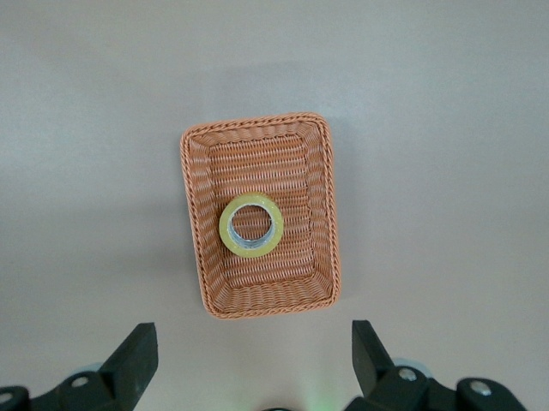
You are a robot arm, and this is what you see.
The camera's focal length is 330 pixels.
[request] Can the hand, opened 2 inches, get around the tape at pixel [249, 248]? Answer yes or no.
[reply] no
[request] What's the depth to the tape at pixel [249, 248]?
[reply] 58.7 centimetres
